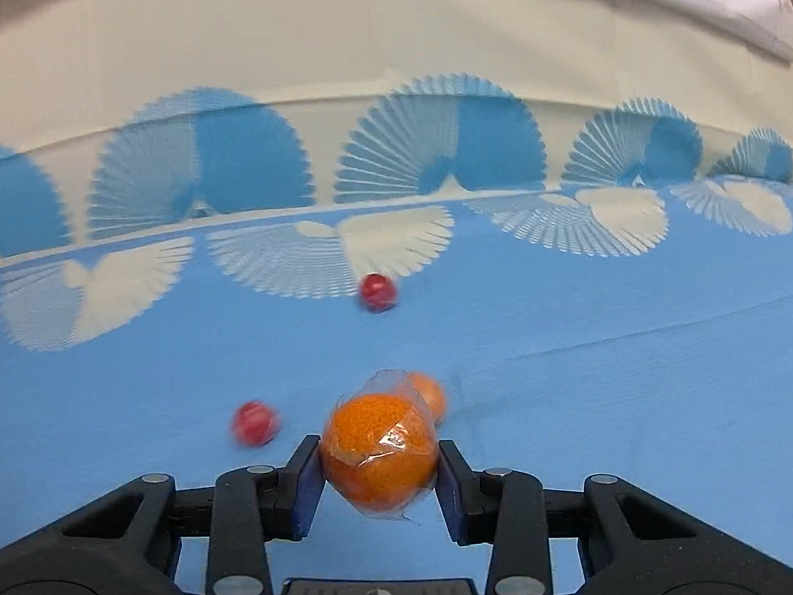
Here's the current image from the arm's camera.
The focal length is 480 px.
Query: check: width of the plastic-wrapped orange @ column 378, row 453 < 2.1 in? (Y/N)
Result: Y
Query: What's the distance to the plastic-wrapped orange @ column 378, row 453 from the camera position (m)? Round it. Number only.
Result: 0.12
